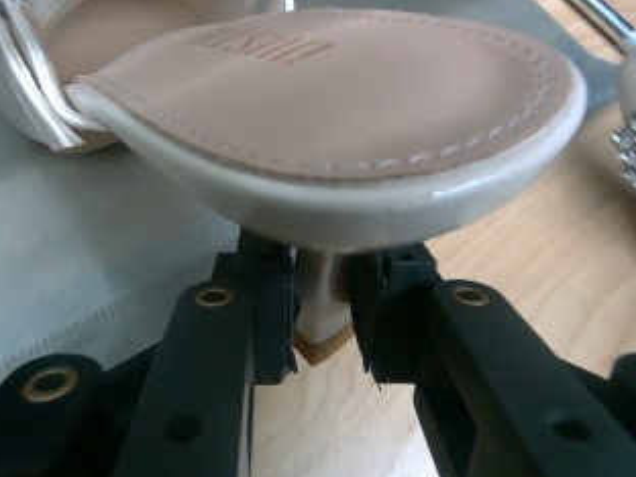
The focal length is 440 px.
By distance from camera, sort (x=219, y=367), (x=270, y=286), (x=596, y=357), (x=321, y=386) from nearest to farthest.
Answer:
(x=219, y=367)
(x=270, y=286)
(x=321, y=386)
(x=596, y=357)

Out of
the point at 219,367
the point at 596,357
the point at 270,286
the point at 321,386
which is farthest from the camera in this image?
the point at 596,357

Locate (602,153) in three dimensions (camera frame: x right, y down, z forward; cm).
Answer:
(13.3, -4.0, 21.8)

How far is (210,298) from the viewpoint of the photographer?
3.10 inches

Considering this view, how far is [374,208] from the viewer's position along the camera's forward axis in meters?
0.068

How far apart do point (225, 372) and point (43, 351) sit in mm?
97

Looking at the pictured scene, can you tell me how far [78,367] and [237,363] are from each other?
0.023m

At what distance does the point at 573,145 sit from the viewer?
21.6 cm

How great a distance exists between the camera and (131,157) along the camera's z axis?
16.0cm

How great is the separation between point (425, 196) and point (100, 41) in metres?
0.142

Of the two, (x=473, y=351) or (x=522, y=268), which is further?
(x=522, y=268)

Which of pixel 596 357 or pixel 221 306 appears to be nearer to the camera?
pixel 221 306

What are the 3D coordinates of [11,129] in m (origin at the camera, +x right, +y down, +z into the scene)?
(-0.112, -0.040, 0.153)

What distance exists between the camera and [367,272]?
0.302ft

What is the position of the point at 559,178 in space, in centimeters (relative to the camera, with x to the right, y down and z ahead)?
(10.7, -2.7, 20.5)

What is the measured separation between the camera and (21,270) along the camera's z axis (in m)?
0.134

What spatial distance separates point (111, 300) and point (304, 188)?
97 millimetres

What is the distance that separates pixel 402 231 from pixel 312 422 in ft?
0.293

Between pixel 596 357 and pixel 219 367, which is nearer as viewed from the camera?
pixel 219 367

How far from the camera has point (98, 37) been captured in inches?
6.01

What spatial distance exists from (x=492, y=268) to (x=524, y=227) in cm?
2.7

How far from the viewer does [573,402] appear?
5.6cm

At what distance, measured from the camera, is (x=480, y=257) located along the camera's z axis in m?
0.178
